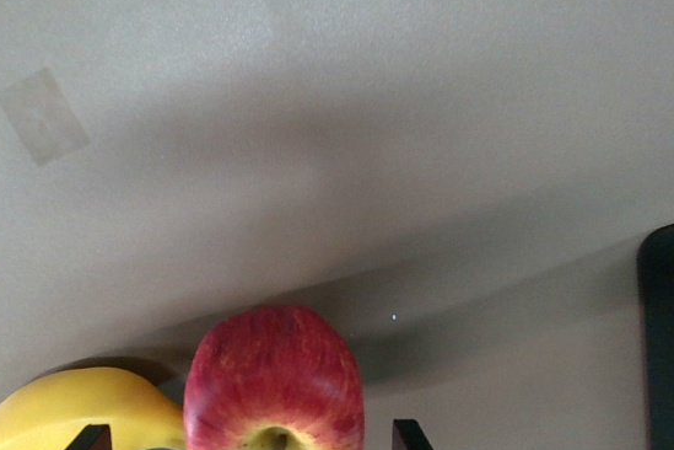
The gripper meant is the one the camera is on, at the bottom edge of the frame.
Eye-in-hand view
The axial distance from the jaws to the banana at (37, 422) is 0.021 m.
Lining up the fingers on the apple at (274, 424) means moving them 0.007 m right and 0.009 m up.
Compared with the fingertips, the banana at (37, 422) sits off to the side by 0.087 m left.
